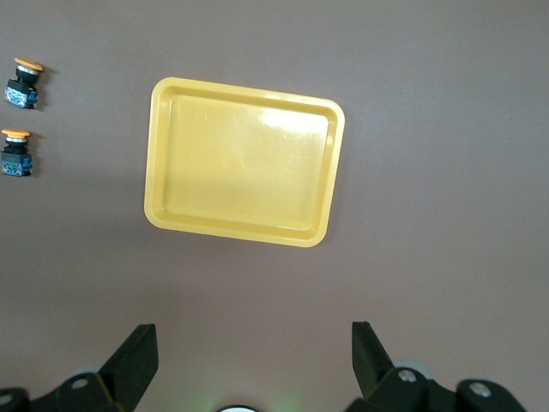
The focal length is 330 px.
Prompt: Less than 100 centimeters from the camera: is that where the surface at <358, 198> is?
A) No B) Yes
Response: B

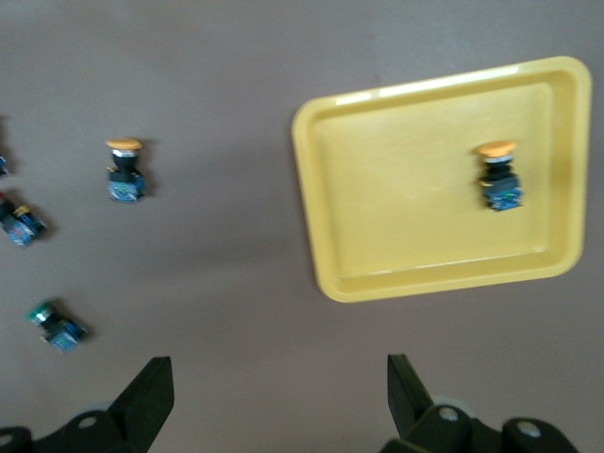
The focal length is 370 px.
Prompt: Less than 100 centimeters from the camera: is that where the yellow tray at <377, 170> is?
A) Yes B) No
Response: A

